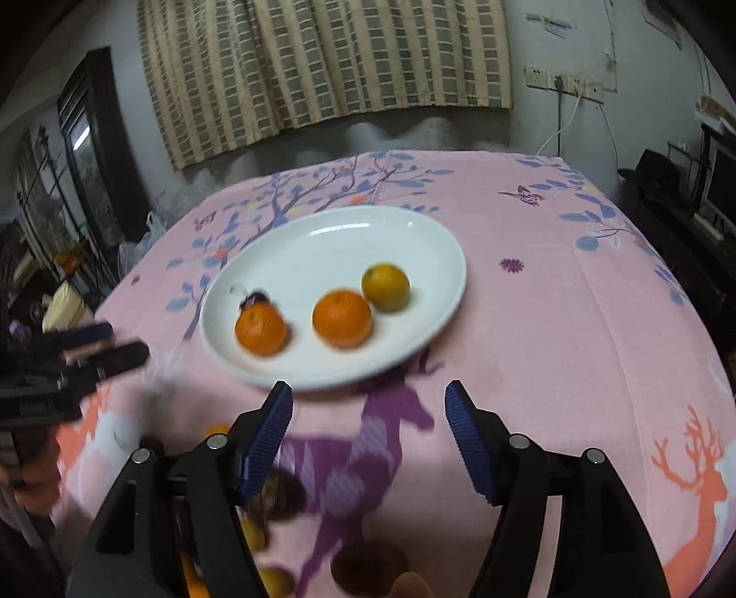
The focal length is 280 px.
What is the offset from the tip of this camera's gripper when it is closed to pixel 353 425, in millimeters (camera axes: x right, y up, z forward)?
(-12, -38, 49)

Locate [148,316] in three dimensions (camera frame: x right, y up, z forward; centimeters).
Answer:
(-31.7, -0.5, 31.5)

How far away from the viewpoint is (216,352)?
202mm

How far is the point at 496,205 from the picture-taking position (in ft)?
1.154

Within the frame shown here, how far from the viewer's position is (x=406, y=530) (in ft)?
0.409

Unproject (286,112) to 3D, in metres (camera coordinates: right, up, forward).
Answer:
(-0.284, 0.688, 0.761)

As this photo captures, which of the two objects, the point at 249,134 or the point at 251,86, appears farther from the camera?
the point at 249,134

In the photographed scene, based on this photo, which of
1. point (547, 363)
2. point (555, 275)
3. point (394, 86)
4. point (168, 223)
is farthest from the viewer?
point (168, 223)

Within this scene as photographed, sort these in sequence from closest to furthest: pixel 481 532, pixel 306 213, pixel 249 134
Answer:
pixel 481 532 → pixel 306 213 → pixel 249 134

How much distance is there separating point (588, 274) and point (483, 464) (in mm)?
254

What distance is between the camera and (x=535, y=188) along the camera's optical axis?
37.9 cm

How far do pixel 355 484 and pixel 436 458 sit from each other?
52 mm

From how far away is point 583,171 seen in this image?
0.771m

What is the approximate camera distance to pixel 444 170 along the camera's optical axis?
469 millimetres

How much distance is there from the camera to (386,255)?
0.299 metres

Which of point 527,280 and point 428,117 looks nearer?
point 527,280

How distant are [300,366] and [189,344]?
0.149 meters

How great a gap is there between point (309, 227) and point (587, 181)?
49.0 cm

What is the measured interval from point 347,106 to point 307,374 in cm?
97.1

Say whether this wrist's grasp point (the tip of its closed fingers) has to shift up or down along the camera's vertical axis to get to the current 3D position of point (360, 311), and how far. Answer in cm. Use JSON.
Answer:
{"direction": "up", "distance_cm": 3.8}

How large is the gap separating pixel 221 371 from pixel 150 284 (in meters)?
0.300

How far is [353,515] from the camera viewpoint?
136 millimetres

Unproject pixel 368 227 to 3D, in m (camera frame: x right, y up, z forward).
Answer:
(-0.001, 0.103, 0.332)

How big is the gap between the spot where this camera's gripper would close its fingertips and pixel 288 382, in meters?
0.067

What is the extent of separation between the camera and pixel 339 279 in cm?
28.7

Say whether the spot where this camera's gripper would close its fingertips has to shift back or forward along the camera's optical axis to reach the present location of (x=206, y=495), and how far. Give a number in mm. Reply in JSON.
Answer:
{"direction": "back", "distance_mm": 79}

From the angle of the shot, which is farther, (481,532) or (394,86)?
(394,86)
